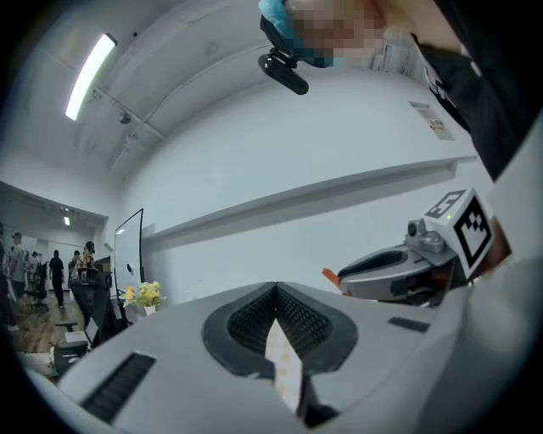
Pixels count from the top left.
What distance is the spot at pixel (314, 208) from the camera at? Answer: 85.0 cm
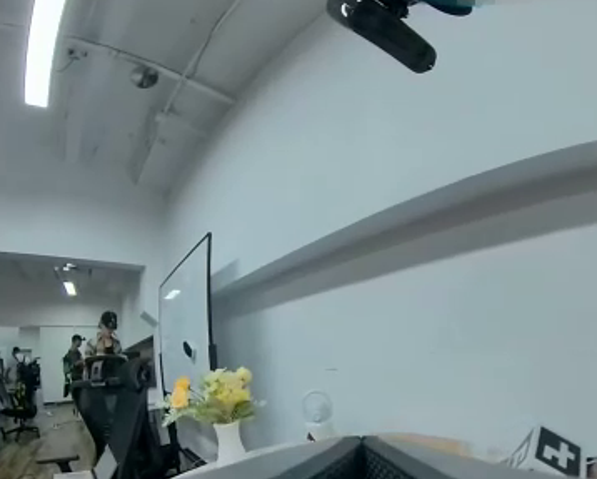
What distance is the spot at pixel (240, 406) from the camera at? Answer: 48.3 cm
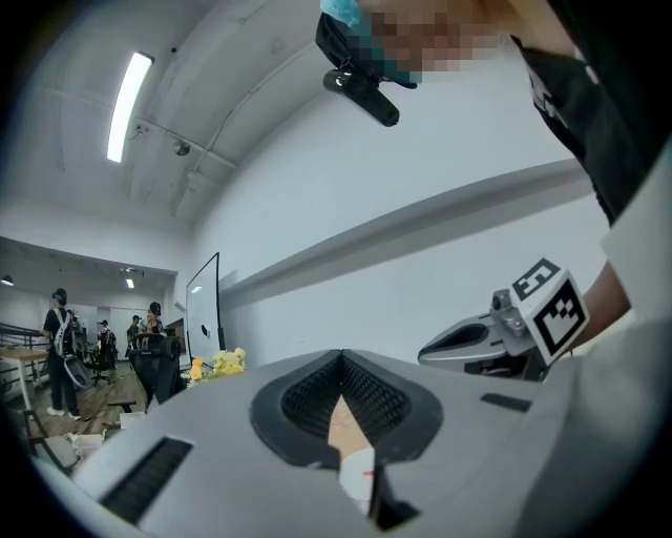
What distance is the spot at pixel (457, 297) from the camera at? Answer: 58.0 cm
